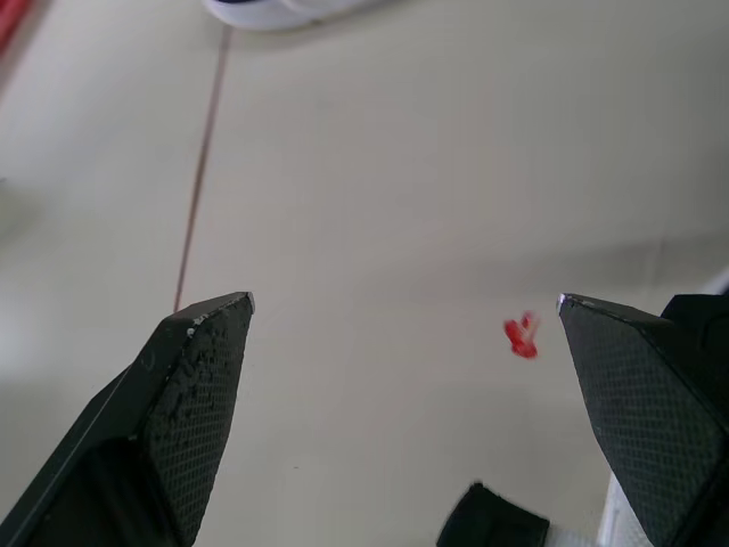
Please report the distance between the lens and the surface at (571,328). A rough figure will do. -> About 10 cm
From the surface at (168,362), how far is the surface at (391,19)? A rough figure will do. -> About 19 cm
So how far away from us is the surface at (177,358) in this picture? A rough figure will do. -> About 6 cm
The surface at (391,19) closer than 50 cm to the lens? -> Yes
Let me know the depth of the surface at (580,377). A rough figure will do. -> About 9 cm
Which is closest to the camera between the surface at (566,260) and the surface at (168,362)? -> The surface at (168,362)
